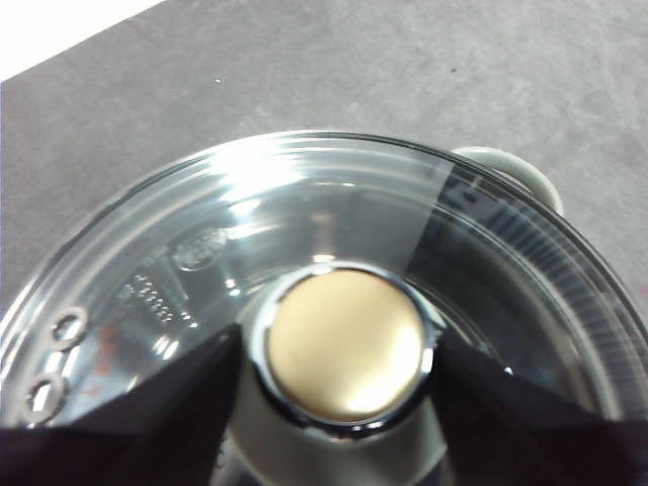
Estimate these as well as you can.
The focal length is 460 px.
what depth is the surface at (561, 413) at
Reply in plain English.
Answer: Measured from the camera, the surface at (561, 413) is 8.1 cm away.
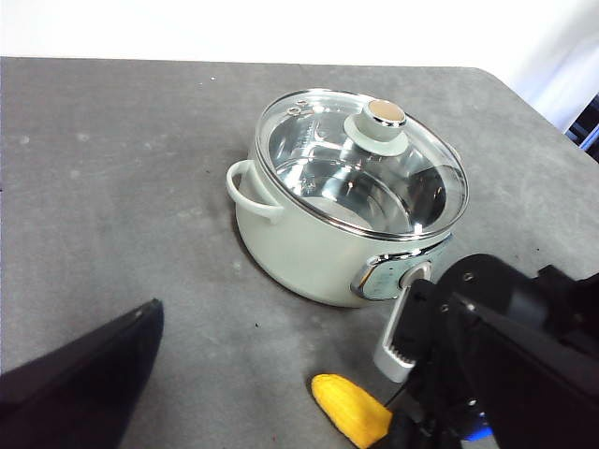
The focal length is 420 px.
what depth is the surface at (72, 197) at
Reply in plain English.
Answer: Measured from the camera, the surface at (72, 197) is 48.7 cm away.
